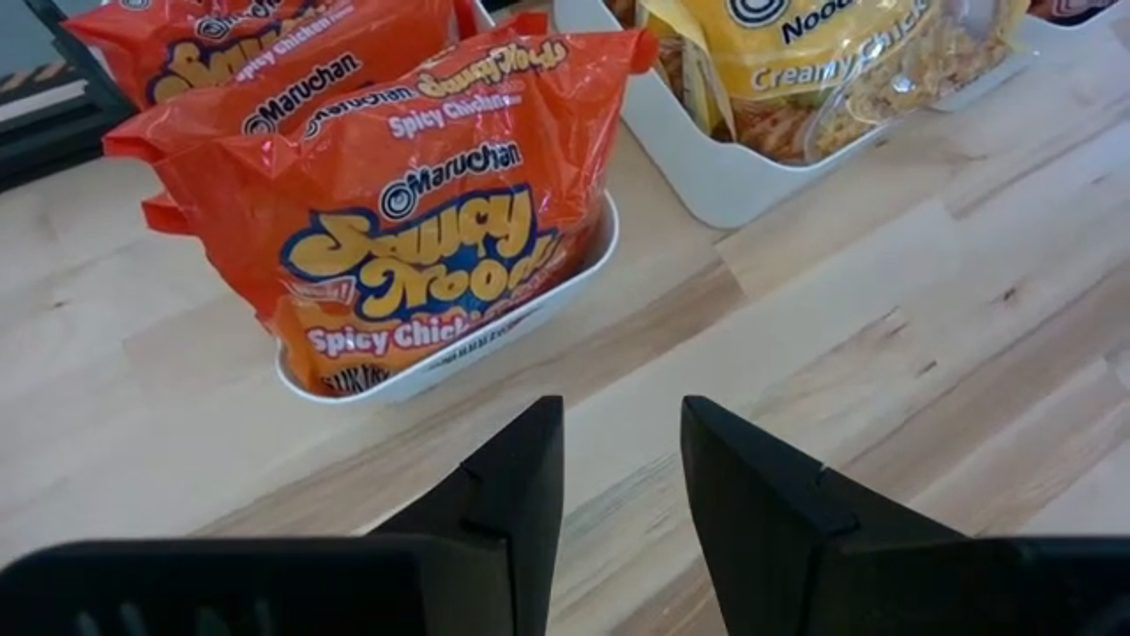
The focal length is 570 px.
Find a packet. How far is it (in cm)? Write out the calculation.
Location: (391, 221)
Edge pixels: (232, 286), (612, 138)
Size in the image = sqrt((612 - 232)^2 + (286 - 138)^2) = 408 px
True size: about 12.6 cm
Distance from the camera = focal length * true size / size in the image = 570 * 12.6 / 408 = 17.6 cm
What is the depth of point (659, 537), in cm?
27.5
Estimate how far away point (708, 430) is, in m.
0.090
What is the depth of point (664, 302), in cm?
31.0
